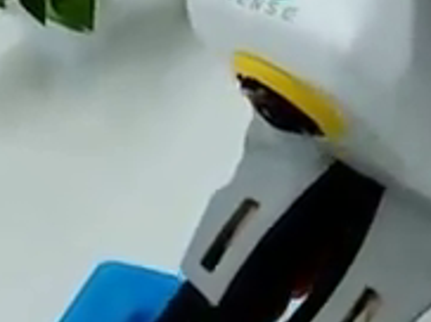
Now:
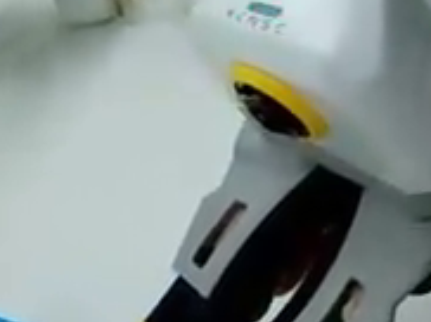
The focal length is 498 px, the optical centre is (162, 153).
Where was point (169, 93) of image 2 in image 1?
hidden
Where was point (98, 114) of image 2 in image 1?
[227, 91]
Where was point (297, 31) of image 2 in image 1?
moved
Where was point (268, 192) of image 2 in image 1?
moved
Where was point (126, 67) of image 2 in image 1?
hidden
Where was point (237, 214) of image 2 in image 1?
moved
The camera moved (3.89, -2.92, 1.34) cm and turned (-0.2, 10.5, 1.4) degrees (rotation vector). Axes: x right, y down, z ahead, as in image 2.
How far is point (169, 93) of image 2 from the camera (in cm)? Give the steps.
In image 1: hidden, so can't triangulate
Depth by eye ≈ 52.8 cm
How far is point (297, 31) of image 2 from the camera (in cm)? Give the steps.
In image 1: it moved, so can't triangulate
Depth by eye ≈ 9.5 cm
